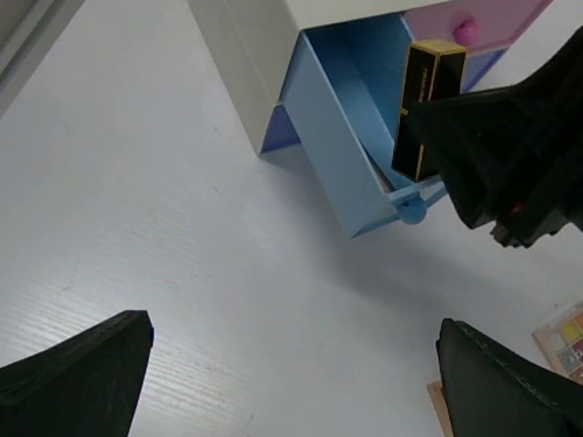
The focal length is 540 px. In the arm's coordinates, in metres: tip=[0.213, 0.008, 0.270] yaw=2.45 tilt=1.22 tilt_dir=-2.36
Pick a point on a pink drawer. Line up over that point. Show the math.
Pink drawer: pixel (501, 14)
Spot straight below the gripper: (211, 403)
Gap right in the image ≈ 0.188 m
Gap up in the image ≈ 0.281 m
Image right, in the arm's axes = (cos(yaw), sin(yaw)) = (cos(2.45), sin(2.45)) = (-0.770, 0.638)
Image up, in the arm's axes = (-sin(yaw), cos(yaw)) = (-0.638, -0.770)
Move = gap right × image right + gap up × image up = 0.188 × (-0.770, 0.638) + 0.281 × (-0.638, -0.770) = (-0.324, -0.096) m
Target = tip + move = (0.213, 0.008) + (-0.324, -0.096) = (-0.111, -0.088) m
Length of the move = √((-0.324)² + (-0.096)²) = 0.338 m
Lined up already (within 0.02 m)? 0.338 ≥ 0.02, so no
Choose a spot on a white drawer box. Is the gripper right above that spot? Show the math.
White drawer box: pixel (283, 4)
Spot straight below the gripper: (211, 403)
Gap right in the image ≈ 0.014 m
Gap up in the image ≈ 0.218 m
Image right, in the arm's axes = (cos(yaw), sin(yaw)) = (cos(2.45), sin(2.45)) = (-0.770, 0.638)
Image up, in the arm's axes = (-sin(yaw), cos(yaw)) = (-0.638, -0.770)
Move = gap right × image right + gap up × image up = 0.014 × (-0.770, 0.638) + 0.218 × (-0.638, -0.770) = (-0.150, -0.159) m
Target = tip + move = (0.213, 0.008) + (-0.150, -0.159) = (0.063, -0.151) m
Length of the move = √((-0.150)² + (-0.159)²) = 0.219 m
Lined up (within 0.02 m)? 0.219 ≥ 0.02, so no
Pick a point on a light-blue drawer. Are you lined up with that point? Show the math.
Light-blue drawer: pixel (320, 103)
Spot straight below the gripper: (211, 403)
Gap right in the image ≈ 0.044 m
Gap up in the image ≈ 0.171 m
Image right, in the arm's axes = (cos(yaw), sin(yaw)) = (cos(2.45), sin(2.45)) = (-0.770, 0.638)
Image up, in the arm's axes = (-sin(yaw), cos(yaw)) = (-0.638, -0.770)
Move = gap right × image right + gap up × image up = 0.044 × (-0.770, 0.638) + 0.171 × (-0.638, -0.770) = (-0.143, -0.104) m
Target = tip + move = (0.213, 0.008) + (-0.143, -0.104) = (0.070, -0.096) m
Length of the move = √((-0.143)² + (-0.104)²) = 0.177 m
Lined up (within 0.02 m)? 0.177 ≥ 0.02, so no
